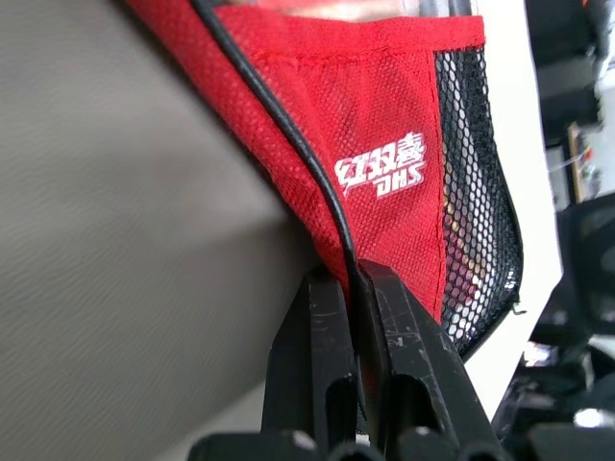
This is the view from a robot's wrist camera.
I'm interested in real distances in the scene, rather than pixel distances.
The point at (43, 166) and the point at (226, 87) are 3.4 cm apart.
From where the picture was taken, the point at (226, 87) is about 7.1 cm away.
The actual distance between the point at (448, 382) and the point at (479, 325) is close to 12.9 cm.
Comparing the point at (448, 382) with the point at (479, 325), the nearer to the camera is the point at (448, 382).
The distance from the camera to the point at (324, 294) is 7.6 cm.
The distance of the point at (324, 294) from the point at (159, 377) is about 3.7 cm.
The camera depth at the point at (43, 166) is 6.2 cm.
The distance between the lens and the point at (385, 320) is 6.9 cm.
